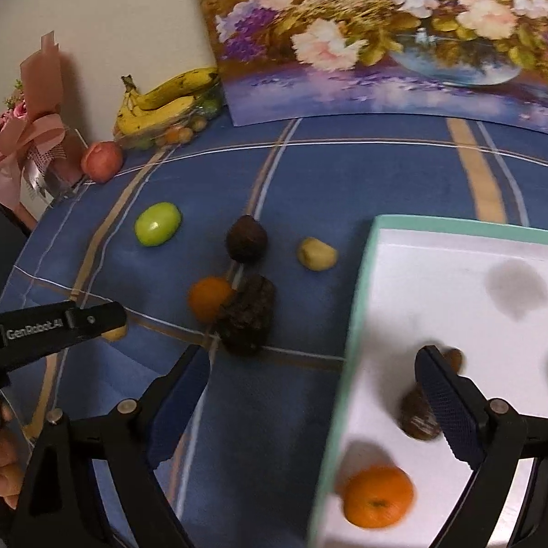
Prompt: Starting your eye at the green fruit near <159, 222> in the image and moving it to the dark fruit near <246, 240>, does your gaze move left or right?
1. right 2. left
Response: 1.

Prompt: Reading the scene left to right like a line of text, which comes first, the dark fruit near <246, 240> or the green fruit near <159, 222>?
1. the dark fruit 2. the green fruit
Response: 2.

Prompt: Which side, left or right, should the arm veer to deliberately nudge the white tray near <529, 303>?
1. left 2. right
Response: 2.

